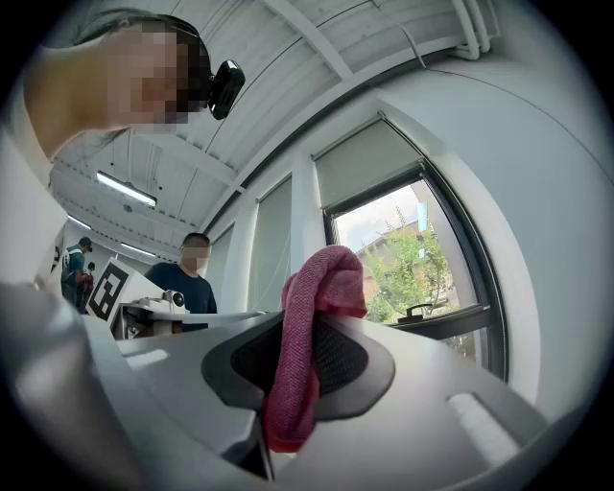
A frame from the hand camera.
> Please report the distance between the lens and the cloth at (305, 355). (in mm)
Its depth is about 80 mm.
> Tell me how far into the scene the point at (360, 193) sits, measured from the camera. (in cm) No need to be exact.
87 cm from the camera.
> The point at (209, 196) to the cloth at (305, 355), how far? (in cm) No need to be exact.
Close to 262 cm.
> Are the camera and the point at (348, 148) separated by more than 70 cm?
Yes.
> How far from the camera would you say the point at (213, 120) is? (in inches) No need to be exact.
43 in, roughly.
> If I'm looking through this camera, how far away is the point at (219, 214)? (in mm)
The camera is 2278 mm from the point at (219, 214).
